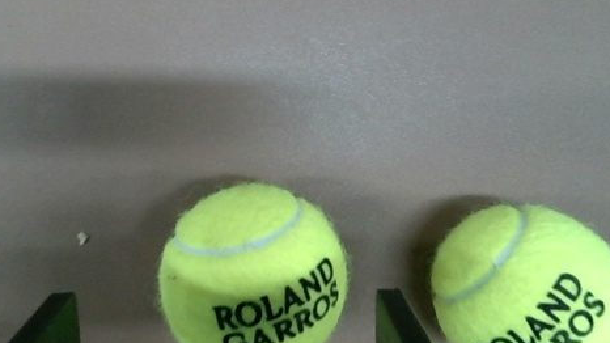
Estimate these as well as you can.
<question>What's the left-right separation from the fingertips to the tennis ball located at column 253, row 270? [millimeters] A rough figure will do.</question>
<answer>Roughly 8 mm right for the tennis ball located at column 253, row 270.</answer>
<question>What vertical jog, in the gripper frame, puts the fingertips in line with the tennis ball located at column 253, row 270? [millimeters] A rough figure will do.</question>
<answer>Just 11 mm up.</answer>
